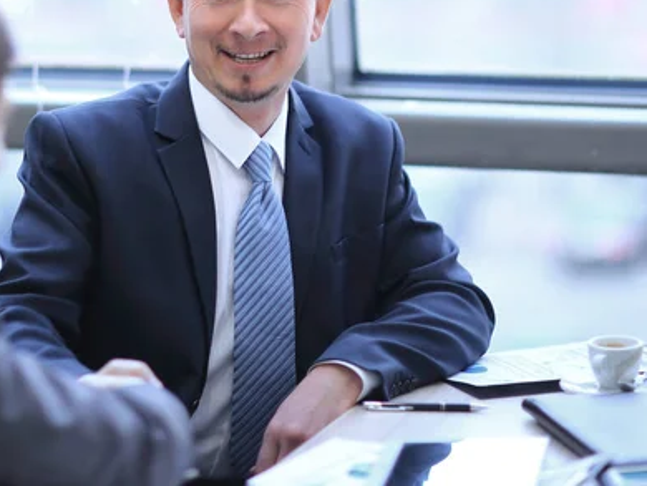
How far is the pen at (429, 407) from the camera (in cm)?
256.4
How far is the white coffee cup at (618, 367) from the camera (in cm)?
254.9
